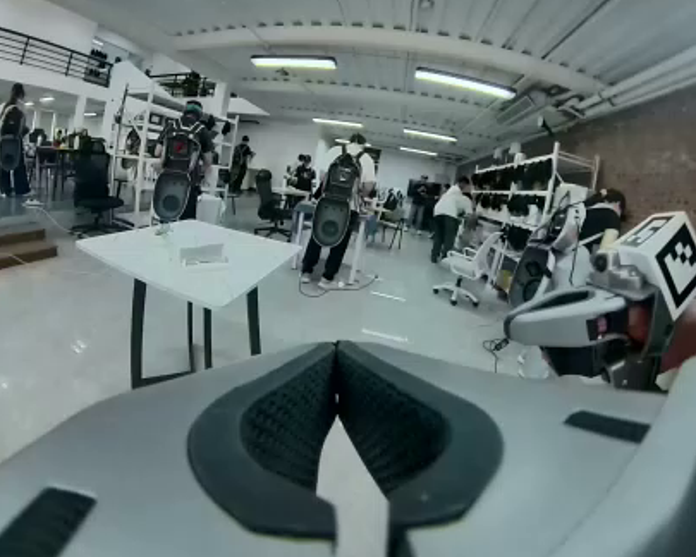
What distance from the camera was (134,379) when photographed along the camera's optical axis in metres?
1.005

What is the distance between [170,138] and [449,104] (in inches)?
179.27

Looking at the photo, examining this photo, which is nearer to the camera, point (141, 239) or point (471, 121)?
point (141, 239)

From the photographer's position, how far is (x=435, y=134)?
4763 millimetres

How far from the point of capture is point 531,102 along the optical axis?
8.396ft

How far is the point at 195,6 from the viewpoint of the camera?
1.605 meters

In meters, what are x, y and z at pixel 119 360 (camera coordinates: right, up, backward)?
(-1.254, -0.526, -1.167)

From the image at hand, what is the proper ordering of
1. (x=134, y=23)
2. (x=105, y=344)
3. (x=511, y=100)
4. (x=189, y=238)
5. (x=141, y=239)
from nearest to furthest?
(x=141, y=239)
(x=189, y=238)
(x=105, y=344)
(x=134, y=23)
(x=511, y=100)

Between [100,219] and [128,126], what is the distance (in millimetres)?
1310

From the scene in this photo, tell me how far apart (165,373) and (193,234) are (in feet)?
2.566

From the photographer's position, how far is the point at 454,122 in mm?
4535

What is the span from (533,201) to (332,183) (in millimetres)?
2592

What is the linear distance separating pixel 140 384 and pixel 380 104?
5.564 metres

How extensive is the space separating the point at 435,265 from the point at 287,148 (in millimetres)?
3872

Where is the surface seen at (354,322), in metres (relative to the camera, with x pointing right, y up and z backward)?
(0.059, -0.377, -2.250)

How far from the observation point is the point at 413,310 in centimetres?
266.7

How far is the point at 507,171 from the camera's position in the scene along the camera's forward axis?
3.564 meters

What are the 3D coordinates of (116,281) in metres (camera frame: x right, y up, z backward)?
(-1.991, -0.121, -1.791)

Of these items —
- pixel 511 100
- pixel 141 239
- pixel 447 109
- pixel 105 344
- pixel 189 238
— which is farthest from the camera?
pixel 447 109

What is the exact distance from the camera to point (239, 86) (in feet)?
13.331

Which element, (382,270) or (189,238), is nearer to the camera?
(189,238)

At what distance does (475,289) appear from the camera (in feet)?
11.707

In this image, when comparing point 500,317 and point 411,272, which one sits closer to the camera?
point 500,317
